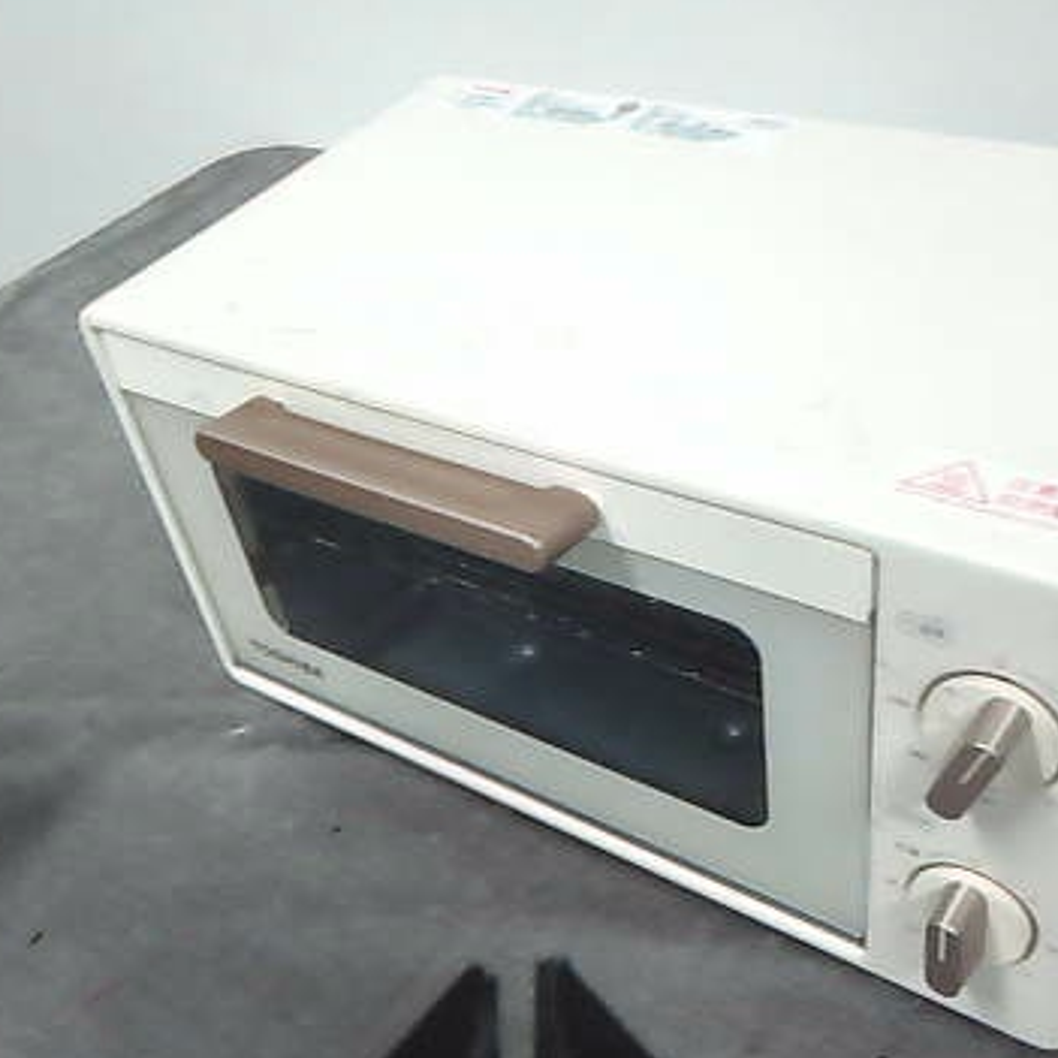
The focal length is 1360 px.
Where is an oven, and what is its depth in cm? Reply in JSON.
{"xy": [788, 299], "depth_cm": 39.6}
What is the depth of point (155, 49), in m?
1.025
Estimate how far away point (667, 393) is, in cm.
37.3
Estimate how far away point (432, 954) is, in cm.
49.8
